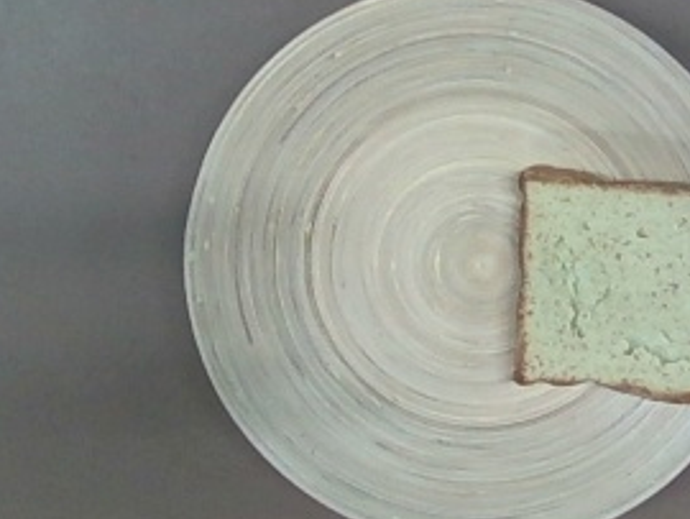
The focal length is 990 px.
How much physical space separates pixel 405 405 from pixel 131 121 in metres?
0.219

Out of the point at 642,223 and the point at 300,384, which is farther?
the point at 300,384

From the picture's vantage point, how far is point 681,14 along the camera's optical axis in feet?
1.634

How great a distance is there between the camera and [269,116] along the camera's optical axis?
51.9cm

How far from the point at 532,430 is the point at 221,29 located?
0.913 feet

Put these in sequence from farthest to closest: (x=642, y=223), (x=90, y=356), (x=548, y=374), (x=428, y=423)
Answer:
1. (x=90, y=356)
2. (x=428, y=423)
3. (x=548, y=374)
4. (x=642, y=223)

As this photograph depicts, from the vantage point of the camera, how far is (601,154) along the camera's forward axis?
1.655 feet

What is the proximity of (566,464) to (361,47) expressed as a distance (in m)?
0.248

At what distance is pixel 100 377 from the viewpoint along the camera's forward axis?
61.0cm

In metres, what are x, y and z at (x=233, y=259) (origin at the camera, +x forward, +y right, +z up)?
(0.545, -0.057, 0.001)

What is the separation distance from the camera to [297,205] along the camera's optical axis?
54.3cm

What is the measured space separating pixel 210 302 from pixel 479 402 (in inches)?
6.08

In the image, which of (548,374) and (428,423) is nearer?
(548,374)

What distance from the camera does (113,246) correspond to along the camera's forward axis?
59.2 centimetres

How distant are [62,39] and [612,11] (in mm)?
302

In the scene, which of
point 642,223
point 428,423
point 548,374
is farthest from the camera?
point 428,423

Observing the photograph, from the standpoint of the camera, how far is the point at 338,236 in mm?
549

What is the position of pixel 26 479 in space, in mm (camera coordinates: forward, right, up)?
(631, -183, -128)

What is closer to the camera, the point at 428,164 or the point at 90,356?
the point at 428,164

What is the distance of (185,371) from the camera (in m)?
0.601

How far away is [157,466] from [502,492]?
205 millimetres

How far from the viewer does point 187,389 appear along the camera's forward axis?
1.977 ft

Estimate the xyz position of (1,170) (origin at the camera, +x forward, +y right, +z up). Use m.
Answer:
(0.594, -0.190, 0.052)
